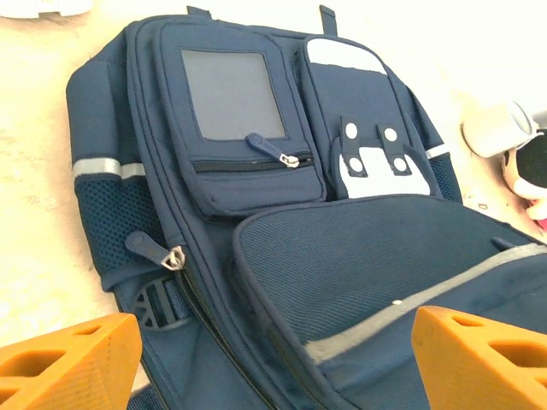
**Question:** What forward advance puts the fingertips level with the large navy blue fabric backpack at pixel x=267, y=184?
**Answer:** Approximately 0.162 m.

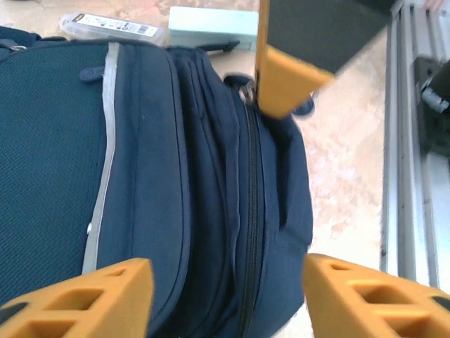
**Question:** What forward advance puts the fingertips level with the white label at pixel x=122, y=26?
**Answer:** Approximately 0.336 m.

